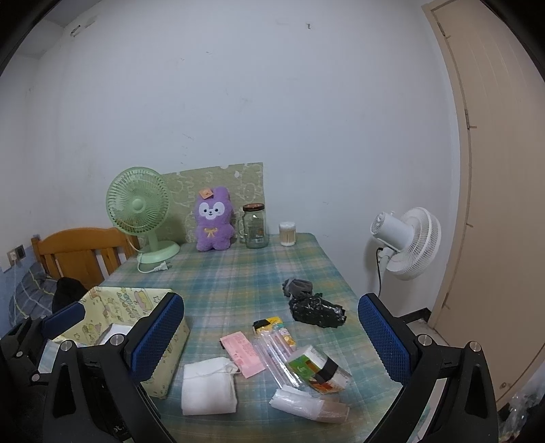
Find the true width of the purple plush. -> approx. 13.1 centimeters
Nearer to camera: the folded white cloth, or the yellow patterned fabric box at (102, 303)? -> the folded white cloth
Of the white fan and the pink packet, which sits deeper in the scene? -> the white fan
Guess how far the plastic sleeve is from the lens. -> approx. 18.4 centimeters
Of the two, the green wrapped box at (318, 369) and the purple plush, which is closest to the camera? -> the green wrapped box
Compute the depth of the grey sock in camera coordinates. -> approx. 41.0 centimeters
